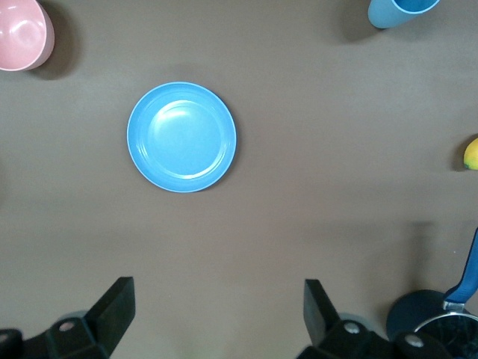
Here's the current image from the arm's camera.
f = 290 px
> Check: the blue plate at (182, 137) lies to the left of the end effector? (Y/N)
Y
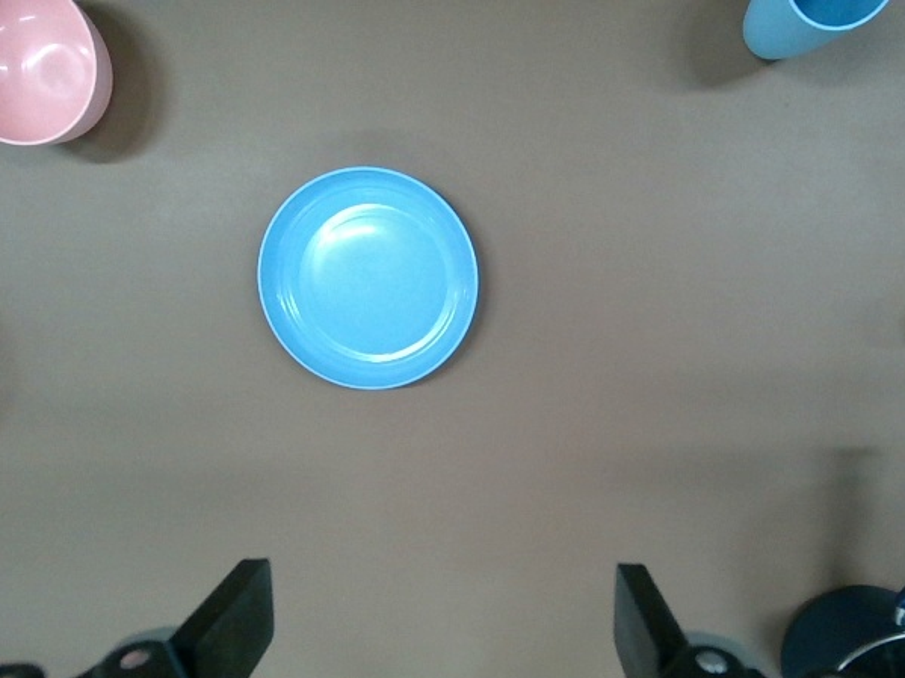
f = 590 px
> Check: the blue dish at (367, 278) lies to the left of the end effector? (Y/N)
Y
